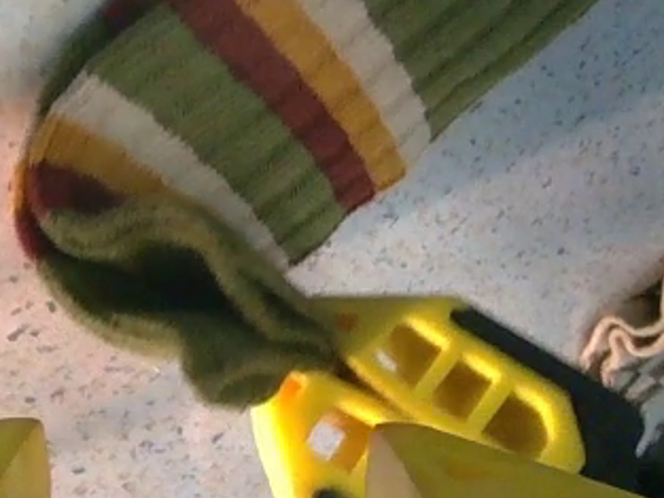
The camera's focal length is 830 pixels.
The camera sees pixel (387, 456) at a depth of 9 cm.
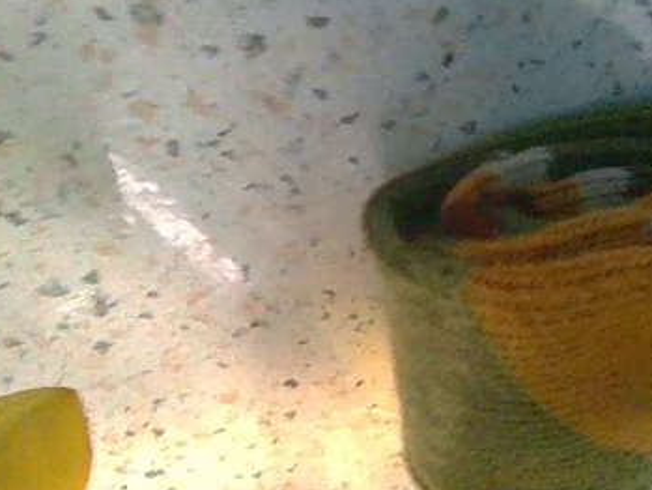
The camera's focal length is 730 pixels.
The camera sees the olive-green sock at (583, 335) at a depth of 9 cm.
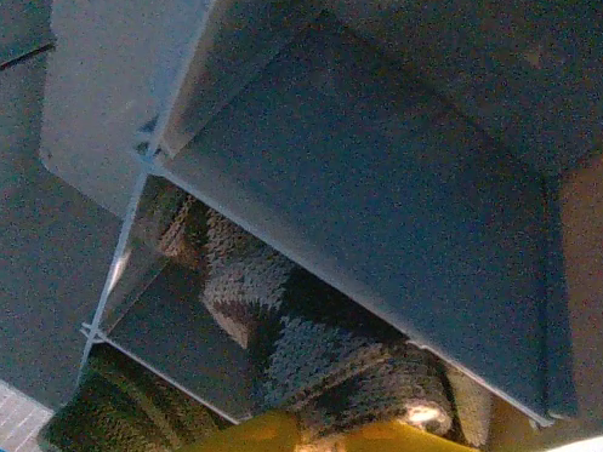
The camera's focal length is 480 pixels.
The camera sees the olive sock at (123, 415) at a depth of 11 cm.
